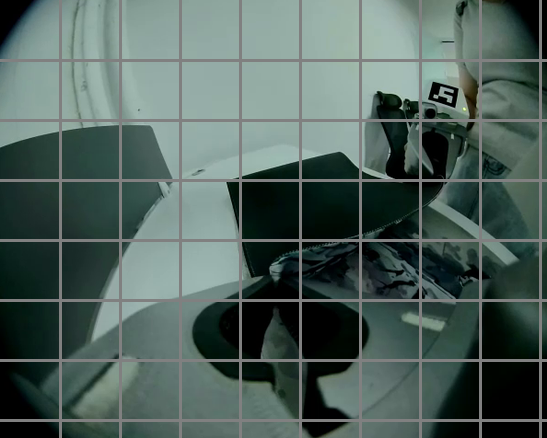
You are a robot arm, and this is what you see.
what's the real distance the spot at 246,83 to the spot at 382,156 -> Somewhere around 1.550 meters.
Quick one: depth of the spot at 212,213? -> Roughly 0.258 meters.
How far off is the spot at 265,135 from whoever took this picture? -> About 0.756 meters.
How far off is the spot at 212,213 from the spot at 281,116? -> They're about 0.791 meters apart.
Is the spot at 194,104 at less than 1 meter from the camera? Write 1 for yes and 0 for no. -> 1
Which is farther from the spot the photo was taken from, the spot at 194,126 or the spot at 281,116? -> Farther: the spot at 281,116
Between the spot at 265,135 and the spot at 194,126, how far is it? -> That's roughly 0.407 meters.
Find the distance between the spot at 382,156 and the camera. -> Its depth is about 1.248 meters.
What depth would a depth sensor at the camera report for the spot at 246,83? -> Approximately 0.558 meters.
